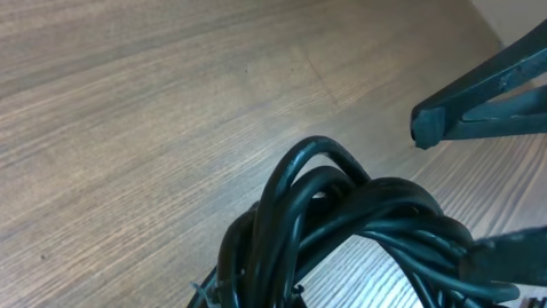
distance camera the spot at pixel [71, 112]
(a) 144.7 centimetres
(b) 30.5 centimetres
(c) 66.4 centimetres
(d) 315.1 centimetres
(b) 30.5 centimetres
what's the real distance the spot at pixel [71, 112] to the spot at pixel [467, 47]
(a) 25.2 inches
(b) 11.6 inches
(a) 25.2 inches
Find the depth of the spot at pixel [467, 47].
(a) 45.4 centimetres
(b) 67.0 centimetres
(b) 67.0 centimetres
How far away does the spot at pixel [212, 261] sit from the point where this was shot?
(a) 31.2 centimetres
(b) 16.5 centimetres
(a) 31.2 centimetres
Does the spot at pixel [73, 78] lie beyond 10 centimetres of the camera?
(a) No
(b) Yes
(b) Yes
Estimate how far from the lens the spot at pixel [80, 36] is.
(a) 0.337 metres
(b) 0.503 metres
(a) 0.337 metres
